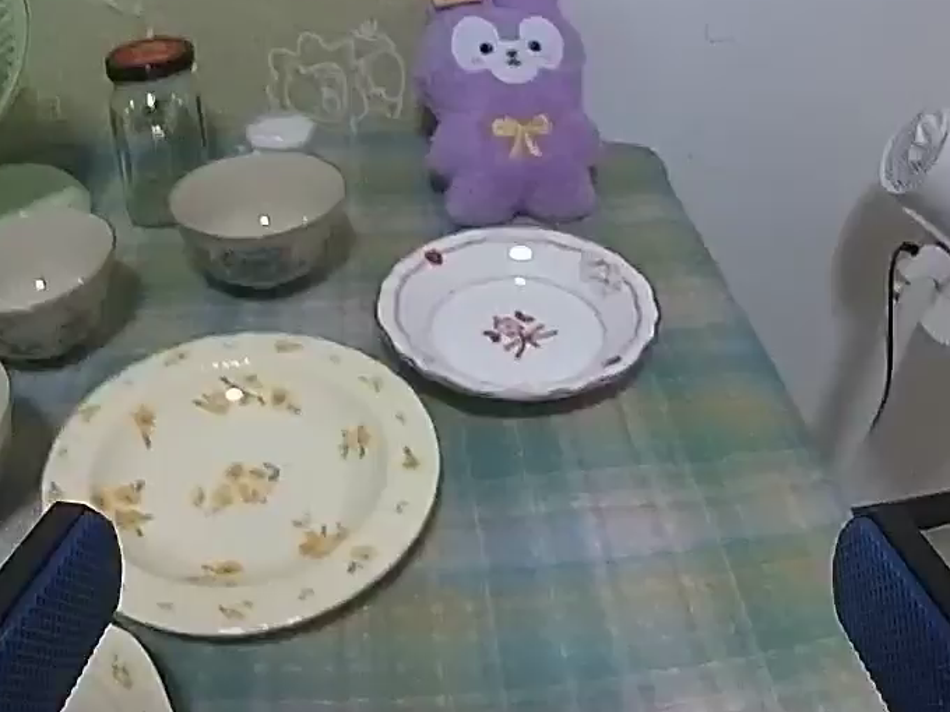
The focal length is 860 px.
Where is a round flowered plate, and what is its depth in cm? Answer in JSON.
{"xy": [499, 313], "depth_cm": 56.8}
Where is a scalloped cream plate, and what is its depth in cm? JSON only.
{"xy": [267, 478], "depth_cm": 44.0}
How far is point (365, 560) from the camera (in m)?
0.366
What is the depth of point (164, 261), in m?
0.624
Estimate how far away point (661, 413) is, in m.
0.499
